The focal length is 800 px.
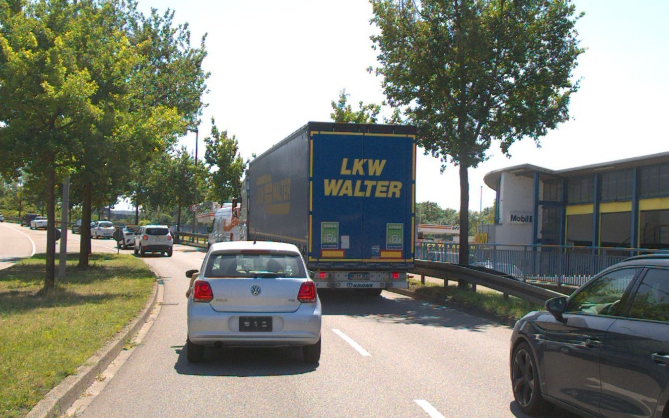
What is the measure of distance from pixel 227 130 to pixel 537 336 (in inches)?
2023

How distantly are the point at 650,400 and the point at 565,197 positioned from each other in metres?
40.0

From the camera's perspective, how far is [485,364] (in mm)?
9796

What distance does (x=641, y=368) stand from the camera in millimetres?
5363

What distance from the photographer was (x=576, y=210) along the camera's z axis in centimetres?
4280

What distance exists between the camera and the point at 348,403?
7.44 m

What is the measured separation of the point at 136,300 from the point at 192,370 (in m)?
7.22

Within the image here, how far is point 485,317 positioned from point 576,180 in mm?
28984

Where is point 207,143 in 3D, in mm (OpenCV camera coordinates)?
(-8784, -4362, 55388)

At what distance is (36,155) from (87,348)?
975 cm

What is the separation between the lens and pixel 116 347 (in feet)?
33.2

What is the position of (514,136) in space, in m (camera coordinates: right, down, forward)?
(4.50, -1.73, 20.19)

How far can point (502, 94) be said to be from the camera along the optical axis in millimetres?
20567

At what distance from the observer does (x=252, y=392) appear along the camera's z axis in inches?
307

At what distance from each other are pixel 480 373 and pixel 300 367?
210 cm

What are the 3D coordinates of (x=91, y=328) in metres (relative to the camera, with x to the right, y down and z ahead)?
(-3.46, 1.63, 11.28)

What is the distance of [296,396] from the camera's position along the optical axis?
7837mm

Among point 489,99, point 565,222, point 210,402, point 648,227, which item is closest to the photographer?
point 210,402

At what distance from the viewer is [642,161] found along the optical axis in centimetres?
3706

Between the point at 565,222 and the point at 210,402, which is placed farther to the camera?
the point at 565,222

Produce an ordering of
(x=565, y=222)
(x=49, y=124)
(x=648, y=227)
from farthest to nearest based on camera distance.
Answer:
(x=648, y=227) → (x=565, y=222) → (x=49, y=124)

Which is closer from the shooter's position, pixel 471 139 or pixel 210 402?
pixel 210 402
